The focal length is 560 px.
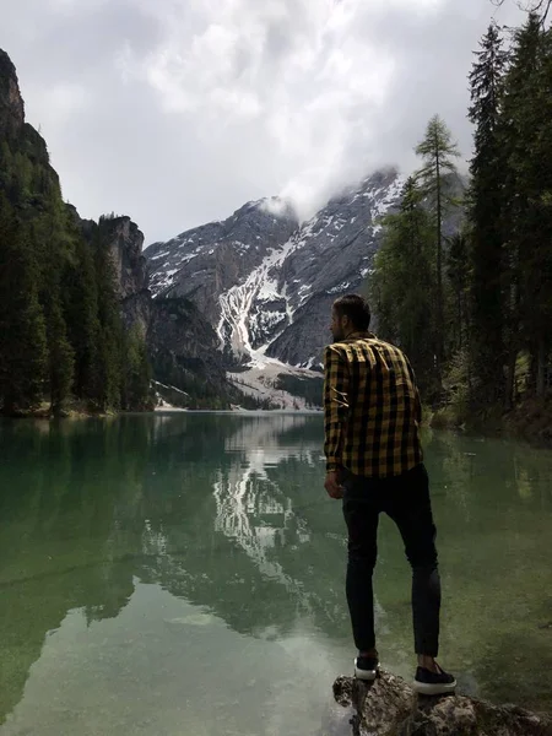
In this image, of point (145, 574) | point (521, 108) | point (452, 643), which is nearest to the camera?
point (452, 643)

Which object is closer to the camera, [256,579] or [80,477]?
[256,579]

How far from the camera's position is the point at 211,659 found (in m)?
3.64

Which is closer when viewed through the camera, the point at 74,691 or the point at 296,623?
the point at 74,691

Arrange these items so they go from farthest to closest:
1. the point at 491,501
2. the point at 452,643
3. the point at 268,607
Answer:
the point at 491,501 > the point at 268,607 > the point at 452,643

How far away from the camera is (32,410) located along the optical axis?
156 ft

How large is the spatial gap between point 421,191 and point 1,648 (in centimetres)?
3658

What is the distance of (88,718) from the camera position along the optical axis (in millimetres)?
2939

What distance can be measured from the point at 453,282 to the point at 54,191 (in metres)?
52.1

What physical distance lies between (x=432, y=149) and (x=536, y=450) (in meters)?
23.6

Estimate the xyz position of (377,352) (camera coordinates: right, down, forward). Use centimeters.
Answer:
(58, -9, 325)

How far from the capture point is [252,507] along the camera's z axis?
9.52 meters

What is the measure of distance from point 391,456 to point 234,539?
4617 mm

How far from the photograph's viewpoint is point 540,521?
7.64 m

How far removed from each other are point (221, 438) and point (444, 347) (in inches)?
672

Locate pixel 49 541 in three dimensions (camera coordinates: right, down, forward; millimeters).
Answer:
(-2800, 2147, 6973)

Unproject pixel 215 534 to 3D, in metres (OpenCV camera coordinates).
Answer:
(-0.81, 2.21, 7.50)

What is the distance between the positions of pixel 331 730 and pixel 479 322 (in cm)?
2681

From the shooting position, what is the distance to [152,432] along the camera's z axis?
35938mm

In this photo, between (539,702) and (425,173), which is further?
(425,173)

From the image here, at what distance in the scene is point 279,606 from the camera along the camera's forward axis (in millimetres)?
4691

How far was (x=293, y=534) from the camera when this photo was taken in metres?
7.51

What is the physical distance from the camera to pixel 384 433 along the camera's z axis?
311 cm
